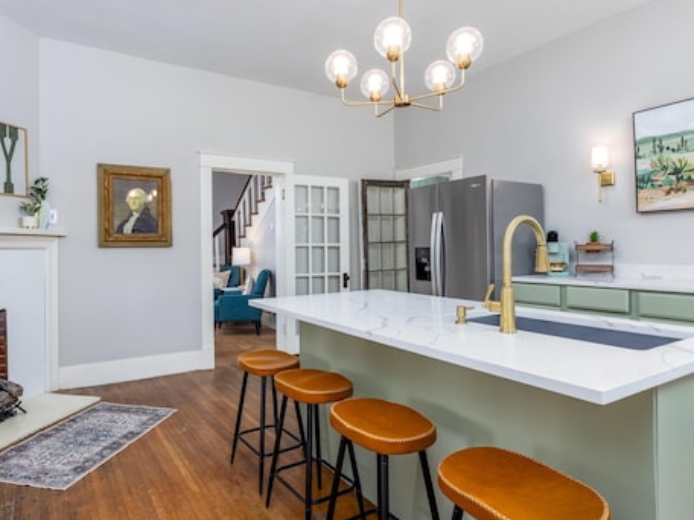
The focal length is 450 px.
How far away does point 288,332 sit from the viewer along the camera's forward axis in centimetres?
506

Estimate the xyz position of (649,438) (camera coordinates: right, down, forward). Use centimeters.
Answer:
(77, 46, 122)

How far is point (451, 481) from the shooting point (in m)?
1.21

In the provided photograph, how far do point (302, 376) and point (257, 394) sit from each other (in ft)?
5.71

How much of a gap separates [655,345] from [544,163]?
3035 millimetres

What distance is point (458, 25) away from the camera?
3686 millimetres

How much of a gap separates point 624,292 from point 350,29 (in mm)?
2818

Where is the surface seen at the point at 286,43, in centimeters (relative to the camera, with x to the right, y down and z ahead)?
(-54, -191, 387)

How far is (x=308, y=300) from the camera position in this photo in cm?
262

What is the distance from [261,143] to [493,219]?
2.54 metres

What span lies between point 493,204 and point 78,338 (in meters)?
3.76

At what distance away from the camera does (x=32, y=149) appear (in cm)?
351

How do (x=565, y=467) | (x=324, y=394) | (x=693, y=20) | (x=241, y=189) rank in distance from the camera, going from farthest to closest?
(x=241, y=189) > (x=693, y=20) > (x=324, y=394) > (x=565, y=467)

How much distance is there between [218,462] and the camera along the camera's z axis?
2555 millimetres

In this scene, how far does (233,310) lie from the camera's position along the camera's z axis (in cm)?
629

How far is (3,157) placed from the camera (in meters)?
3.25

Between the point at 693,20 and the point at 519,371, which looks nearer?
the point at 519,371

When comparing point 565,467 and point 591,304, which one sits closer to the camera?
point 565,467

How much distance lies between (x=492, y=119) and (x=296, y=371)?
3512 millimetres

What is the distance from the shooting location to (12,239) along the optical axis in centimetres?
320

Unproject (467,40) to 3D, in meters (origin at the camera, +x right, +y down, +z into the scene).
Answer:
(0.56, -1.04, 2.14)

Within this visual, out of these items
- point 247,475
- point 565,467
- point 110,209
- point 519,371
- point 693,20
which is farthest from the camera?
point 110,209

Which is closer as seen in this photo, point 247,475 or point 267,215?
point 247,475
